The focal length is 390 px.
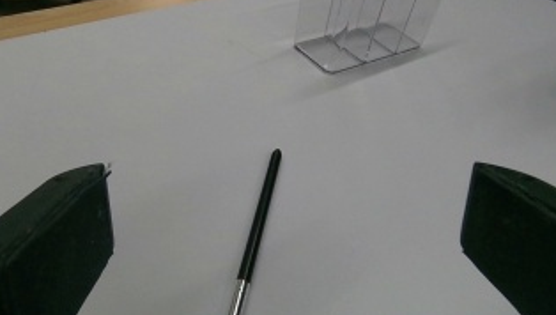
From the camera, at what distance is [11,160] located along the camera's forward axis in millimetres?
237

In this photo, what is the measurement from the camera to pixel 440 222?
247 millimetres

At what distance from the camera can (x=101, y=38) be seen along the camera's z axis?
0.354 meters

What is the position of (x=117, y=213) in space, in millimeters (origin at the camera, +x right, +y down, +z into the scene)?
(-95, 33, 220)

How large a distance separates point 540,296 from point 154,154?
0.744ft

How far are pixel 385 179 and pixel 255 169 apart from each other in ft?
0.289

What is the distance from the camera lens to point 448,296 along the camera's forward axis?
21.2 centimetres

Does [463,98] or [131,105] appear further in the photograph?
[463,98]

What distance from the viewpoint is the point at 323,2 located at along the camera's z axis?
1.066ft

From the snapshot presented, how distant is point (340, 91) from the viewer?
1.103ft

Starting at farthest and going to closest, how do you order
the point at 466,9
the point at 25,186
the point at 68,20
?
the point at 466,9, the point at 68,20, the point at 25,186

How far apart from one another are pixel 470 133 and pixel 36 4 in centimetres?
193.8

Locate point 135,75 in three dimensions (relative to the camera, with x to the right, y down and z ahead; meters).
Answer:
(-0.122, -0.070, 0.319)

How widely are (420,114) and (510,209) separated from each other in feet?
0.850

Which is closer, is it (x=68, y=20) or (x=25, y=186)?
(x=25, y=186)

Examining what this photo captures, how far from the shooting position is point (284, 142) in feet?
0.922

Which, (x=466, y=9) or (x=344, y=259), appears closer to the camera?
(x=344, y=259)

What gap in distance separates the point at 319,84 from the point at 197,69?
0.108 metres

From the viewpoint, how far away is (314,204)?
0.803ft

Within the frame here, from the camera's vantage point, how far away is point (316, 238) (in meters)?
0.227

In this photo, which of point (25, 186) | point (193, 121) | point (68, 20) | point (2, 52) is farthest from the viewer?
point (68, 20)

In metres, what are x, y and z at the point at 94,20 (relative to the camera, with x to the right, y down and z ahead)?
(-0.203, -0.152, 0.409)

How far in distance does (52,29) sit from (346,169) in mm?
342
